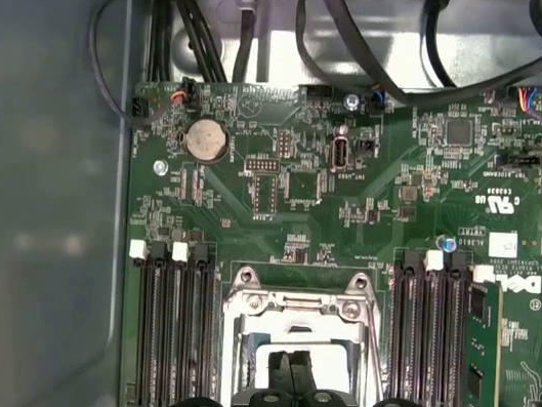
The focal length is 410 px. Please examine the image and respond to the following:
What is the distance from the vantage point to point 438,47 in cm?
20.8

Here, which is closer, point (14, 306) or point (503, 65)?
point (14, 306)

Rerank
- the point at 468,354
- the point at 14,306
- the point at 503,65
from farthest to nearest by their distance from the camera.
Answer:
1. the point at 503,65
2. the point at 468,354
3. the point at 14,306

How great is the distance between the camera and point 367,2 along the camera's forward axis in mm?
213

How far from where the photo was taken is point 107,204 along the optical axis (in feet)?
0.621

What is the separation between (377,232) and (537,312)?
0.083 metres

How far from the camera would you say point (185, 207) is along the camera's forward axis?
0.667 ft

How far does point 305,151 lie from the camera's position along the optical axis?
20.0cm

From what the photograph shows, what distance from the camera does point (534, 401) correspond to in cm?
19.1

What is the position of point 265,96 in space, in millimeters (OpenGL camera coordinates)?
(-3, 53, -202)

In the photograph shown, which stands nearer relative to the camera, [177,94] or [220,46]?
[177,94]

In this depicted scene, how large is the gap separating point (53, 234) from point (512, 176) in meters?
0.202

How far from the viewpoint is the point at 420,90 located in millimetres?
201

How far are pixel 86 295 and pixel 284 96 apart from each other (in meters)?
0.129

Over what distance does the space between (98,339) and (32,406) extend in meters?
0.048

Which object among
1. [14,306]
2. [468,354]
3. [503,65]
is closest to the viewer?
[14,306]

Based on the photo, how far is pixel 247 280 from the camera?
0.201 m

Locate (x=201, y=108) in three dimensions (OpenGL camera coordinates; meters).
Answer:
(-0.035, 0.048, -0.204)

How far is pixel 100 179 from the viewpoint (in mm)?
183

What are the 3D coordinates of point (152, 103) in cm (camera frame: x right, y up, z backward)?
(-6.1, 5.1, -20.5)

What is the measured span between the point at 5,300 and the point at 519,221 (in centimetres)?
21.3

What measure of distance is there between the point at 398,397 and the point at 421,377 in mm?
14

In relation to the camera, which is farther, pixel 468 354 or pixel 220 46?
pixel 220 46
